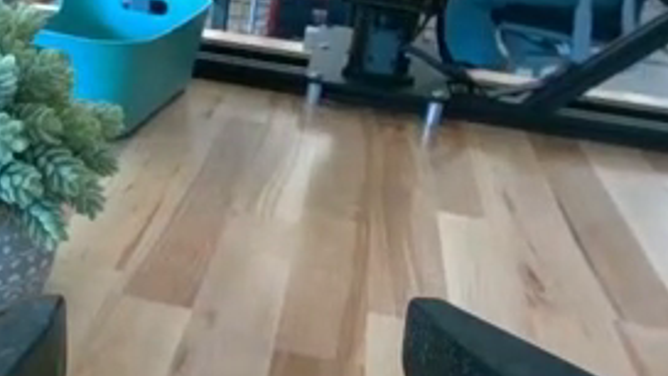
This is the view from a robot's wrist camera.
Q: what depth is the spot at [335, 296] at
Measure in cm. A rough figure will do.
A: 44 centimetres
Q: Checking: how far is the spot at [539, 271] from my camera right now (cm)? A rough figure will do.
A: 51 centimetres
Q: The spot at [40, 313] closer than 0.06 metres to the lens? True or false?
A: false
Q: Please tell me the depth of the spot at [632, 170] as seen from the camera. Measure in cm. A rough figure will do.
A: 71 centimetres
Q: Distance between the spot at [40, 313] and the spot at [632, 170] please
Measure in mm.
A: 673 millimetres
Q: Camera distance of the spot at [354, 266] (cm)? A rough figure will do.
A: 47 centimetres
